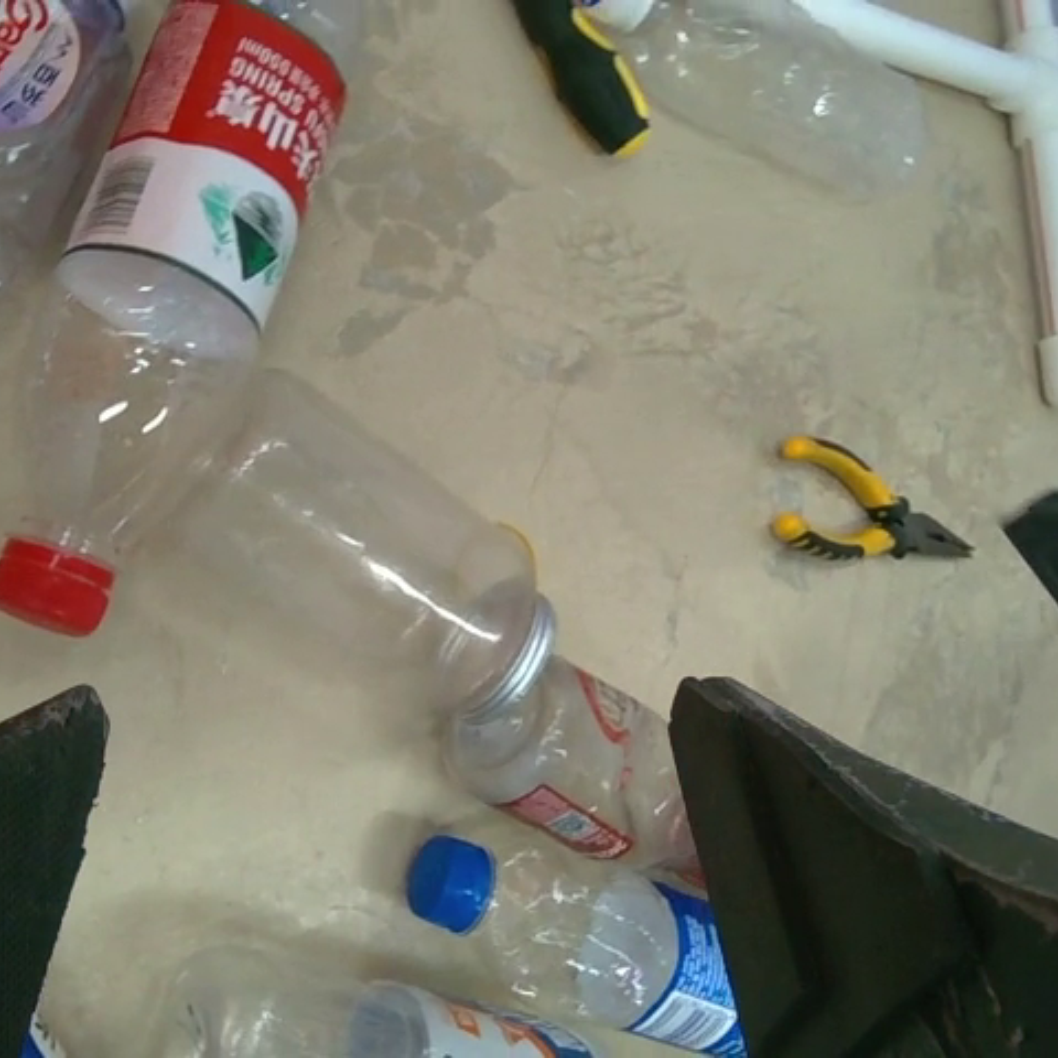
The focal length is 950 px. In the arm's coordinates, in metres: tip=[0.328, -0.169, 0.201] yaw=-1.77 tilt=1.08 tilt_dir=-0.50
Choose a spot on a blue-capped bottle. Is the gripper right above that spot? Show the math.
Blue-capped bottle: at (594, 937)
Where the gripper would land: (145, 688)
Gap right in the image ≈ 0.155 m
Gap up in the image ≈ -0.088 m
Image right, in the arm's axes = (cos(yaw), sin(yaw)) = (cos(-1.77), sin(-1.77)) = (-0.198, -0.980)
Image up, in the arm's axes = (-sin(yaw), cos(yaw)) = (0.980, -0.198)
Move = gap right × image right + gap up × image up = 0.155 × (-0.198, -0.980) + (-0.088) × (0.980, -0.198) = (-0.117, -0.134) m
Target = tip + move = (0.328, -0.169) + (-0.117, -0.134) = (0.211, -0.303) m
Distance to move = √((-0.117)² + (-0.134)²) = 0.178 m
Lined up (within 0.02 m)? 0.178 ≥ 0.02, so no
